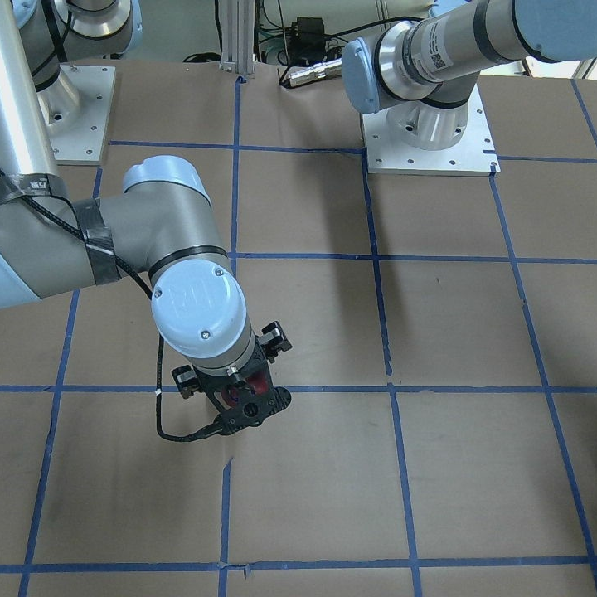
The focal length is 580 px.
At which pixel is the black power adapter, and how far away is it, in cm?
(307, 39), 223.4 cm
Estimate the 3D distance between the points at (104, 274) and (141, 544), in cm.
40.2
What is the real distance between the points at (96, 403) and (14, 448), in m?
0.122
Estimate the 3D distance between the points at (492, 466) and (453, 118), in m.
0.621
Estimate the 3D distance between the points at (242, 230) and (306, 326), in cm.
21.3
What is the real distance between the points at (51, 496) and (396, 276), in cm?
61.7
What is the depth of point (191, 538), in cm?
74.6
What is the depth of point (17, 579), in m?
0.715
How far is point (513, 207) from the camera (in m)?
1.044
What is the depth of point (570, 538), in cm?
77.0
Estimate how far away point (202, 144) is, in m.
1.090
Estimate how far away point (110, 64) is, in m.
1.174
